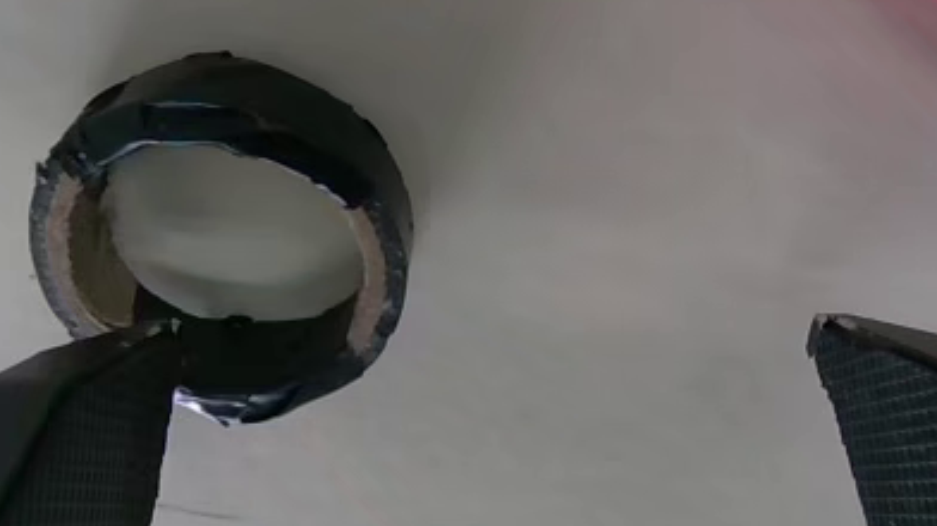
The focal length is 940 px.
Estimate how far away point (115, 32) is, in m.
0.098
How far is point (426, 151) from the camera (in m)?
0.103
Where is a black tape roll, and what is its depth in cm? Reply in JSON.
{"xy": [182, 115], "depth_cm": 8.8}
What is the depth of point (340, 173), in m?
0.091
